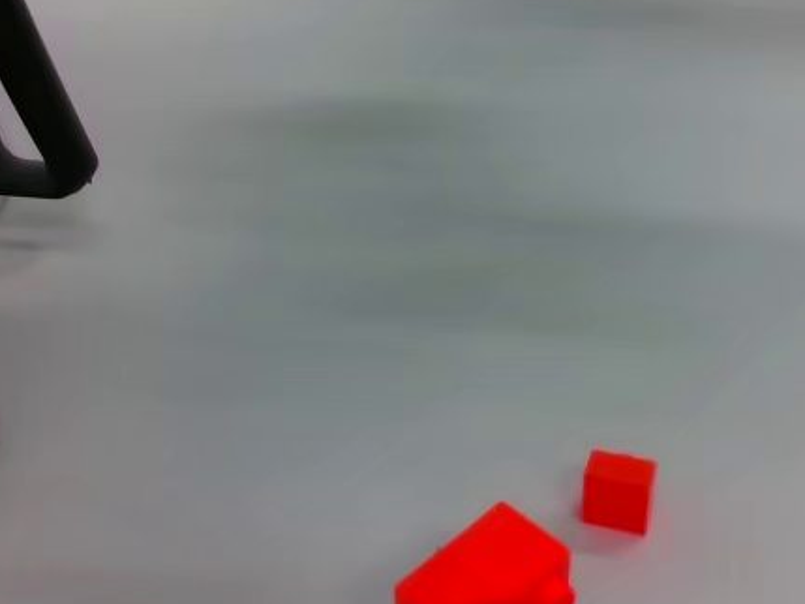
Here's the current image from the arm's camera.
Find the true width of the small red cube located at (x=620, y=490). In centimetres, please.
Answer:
1.6 cm
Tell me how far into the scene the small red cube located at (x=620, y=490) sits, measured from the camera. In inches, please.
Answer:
10.5 in.
